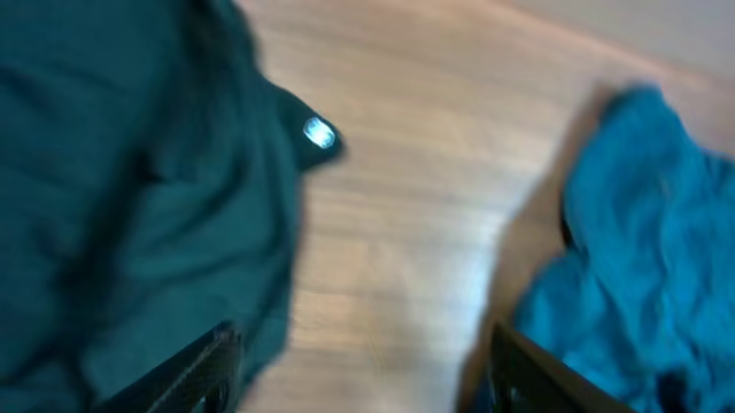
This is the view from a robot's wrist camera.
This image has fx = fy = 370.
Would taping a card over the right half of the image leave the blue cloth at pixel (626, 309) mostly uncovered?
No
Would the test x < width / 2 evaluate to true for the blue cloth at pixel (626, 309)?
No
